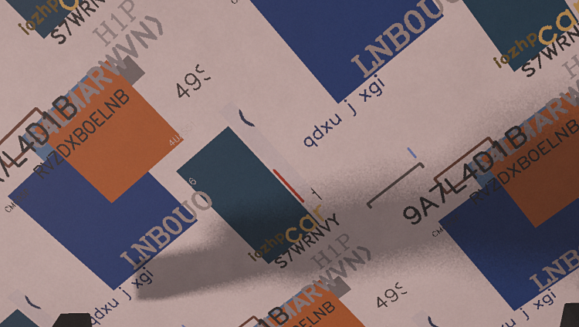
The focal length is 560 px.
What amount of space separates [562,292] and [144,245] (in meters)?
0.103

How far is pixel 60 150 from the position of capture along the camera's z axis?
0.123 meters

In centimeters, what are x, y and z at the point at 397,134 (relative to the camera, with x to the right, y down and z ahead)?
(2.4, -0.6, 12.4)

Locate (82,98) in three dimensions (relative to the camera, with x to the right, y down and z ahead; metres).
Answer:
(-0.045, -0.014, 0.119)

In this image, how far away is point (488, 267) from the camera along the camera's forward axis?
0.136 metres

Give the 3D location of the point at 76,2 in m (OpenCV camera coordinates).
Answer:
(-0.043, -0.033, 0.113)

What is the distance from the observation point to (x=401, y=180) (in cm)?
12.8

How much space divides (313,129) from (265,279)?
0.130 ft

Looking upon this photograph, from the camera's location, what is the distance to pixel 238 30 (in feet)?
0.380

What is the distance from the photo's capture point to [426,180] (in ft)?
0.420

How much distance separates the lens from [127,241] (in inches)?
5.15

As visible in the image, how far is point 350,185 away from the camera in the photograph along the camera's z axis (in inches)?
5.03

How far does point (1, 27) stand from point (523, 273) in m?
0.131

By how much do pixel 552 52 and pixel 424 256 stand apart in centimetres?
5.4

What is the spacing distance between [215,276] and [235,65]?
0.051 metres

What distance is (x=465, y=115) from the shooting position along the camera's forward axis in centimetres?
12.3

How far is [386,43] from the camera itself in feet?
0.386

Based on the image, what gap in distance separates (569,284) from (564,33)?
62 millimetres
